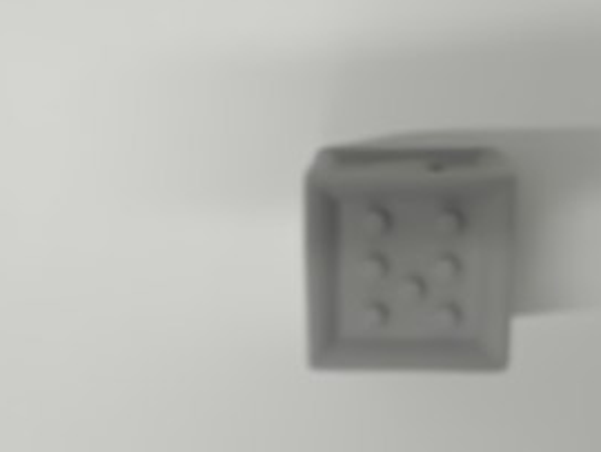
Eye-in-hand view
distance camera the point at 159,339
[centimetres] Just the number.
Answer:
36.0
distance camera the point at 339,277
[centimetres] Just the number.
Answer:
30.1
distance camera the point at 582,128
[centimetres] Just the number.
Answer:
33.4
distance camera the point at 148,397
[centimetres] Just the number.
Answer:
36.4
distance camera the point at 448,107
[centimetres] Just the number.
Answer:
33.7
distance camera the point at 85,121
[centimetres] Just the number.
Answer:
34.9
